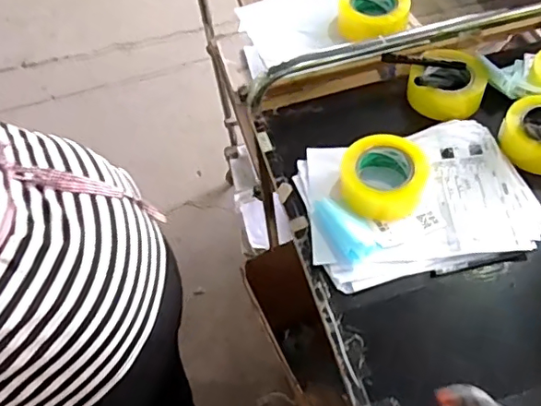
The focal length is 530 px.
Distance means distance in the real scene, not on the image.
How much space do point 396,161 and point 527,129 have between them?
19.0cm

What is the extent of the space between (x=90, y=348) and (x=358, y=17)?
0.650 metres

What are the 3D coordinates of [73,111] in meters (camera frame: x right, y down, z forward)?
(-0.725, -0.340, 2.044)

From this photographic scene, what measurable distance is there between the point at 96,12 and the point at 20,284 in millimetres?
1962

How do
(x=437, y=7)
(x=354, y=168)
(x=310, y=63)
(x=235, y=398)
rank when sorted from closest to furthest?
(x=354, y=168) → (x=310, y=63) → (x=437, y=7) → (x=235, y=398)

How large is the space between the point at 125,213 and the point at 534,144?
57.0 centimetres

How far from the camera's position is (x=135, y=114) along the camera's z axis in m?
1.995

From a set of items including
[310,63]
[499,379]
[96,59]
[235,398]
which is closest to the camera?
[499,379]

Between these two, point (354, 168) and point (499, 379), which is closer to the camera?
point (499, 379)

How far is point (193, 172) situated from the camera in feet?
6.126

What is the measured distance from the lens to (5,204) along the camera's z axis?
600 mm

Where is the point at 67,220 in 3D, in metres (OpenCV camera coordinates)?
(-0.234, 0.021, 0.643)

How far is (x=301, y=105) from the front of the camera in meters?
0.889

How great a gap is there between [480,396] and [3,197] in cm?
53.5

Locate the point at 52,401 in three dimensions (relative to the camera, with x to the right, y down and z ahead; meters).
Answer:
(-0.261, 0.239, 0.666)

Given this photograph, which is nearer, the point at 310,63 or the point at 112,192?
the point at 112,192

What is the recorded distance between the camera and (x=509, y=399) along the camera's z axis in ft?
1.933

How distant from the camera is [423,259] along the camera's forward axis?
2.312ft

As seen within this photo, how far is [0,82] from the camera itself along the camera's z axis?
6.872 feet

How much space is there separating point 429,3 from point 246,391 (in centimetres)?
110.4

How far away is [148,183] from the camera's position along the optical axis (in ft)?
6.144

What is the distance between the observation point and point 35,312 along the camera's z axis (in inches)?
23.73

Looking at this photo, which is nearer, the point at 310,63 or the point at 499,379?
the point at 499,379
